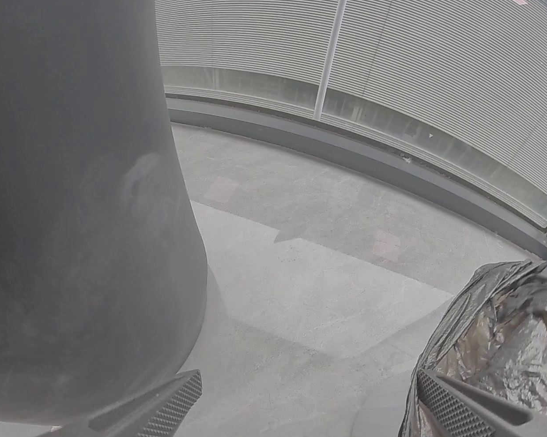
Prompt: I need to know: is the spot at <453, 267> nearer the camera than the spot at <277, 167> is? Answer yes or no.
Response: Yes

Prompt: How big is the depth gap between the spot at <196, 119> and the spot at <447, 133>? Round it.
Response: 17 centimeters

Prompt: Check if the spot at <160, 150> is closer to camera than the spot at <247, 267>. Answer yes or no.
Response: Yes

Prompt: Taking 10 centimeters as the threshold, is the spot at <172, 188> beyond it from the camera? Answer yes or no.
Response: Yes

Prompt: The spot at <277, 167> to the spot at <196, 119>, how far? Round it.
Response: 29 centimeters

